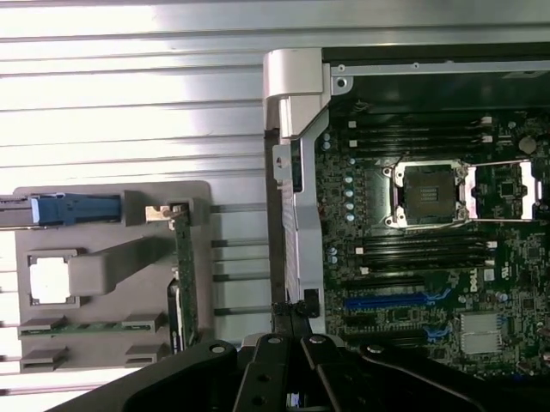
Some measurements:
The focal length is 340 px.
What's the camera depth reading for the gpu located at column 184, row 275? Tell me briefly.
That's 31.7 cm.
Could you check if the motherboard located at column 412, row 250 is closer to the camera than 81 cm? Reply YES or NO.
YES
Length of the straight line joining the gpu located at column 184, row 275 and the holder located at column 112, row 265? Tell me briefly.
The distance is about 7.6 cm.
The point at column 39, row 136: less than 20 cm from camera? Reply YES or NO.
NO
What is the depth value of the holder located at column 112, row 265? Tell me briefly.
Depth: 25.4 cm.
